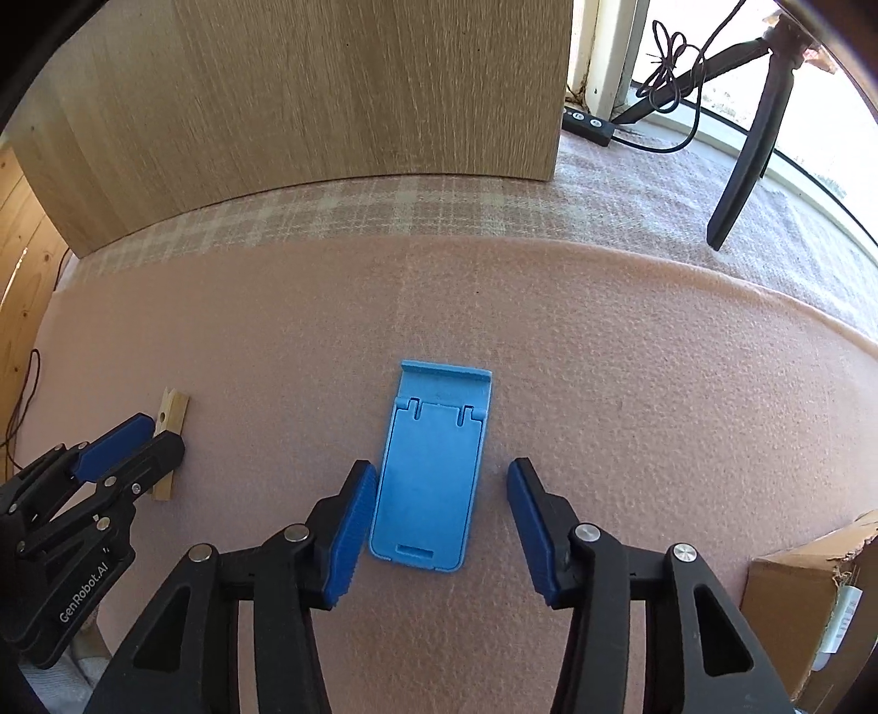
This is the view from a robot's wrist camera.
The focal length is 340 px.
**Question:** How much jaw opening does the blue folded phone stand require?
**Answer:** approximately 3.7cm

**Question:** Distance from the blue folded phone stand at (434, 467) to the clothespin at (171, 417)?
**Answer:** approximately 13.7cm

